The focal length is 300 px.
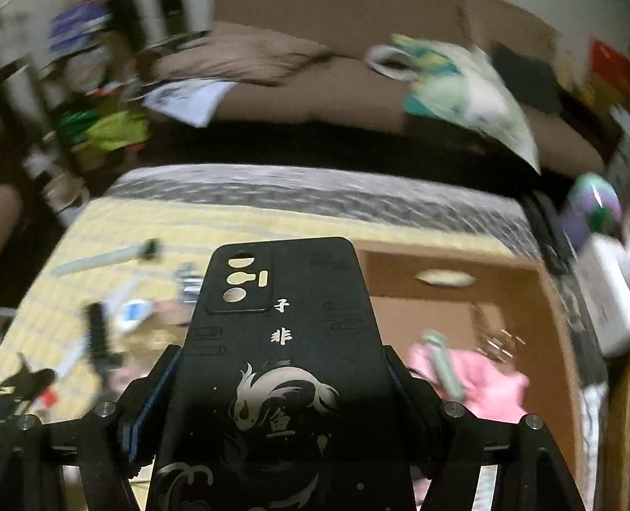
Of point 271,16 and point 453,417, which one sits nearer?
point 453,417

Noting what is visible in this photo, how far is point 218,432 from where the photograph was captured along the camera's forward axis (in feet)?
0.218

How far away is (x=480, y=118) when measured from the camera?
2.339ft

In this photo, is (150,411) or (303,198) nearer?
(150,411)

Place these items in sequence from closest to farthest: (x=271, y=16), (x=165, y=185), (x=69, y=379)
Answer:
1. (x=69, y=379)
2. (x=165, y=185)
3. (x=271, y=16)

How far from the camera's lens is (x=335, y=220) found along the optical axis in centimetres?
42.2

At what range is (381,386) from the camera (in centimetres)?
8.1

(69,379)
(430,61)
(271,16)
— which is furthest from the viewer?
(271,16)

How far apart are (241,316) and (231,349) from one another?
0.015 m

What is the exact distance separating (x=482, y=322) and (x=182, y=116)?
98.0 centimetres

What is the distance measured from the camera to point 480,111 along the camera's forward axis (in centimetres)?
69.7

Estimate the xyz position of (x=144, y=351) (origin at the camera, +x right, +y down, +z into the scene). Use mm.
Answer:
(-160, 91, 242)

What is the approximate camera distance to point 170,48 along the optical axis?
841mm

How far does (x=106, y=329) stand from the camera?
28.2 centimetres

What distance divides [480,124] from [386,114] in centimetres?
28.5

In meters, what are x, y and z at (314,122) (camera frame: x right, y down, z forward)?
(0.006, -0.410, 0.869)

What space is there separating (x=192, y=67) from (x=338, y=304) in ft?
3.476

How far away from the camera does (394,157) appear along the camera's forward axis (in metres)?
0.910

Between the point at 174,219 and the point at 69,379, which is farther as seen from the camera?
the point at 174,219

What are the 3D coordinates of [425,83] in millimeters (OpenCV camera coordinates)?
(342, -509, 751)

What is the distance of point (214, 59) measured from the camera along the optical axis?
0.816 metres

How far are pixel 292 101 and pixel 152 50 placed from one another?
56.9 cm

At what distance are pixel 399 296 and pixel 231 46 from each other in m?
1.001
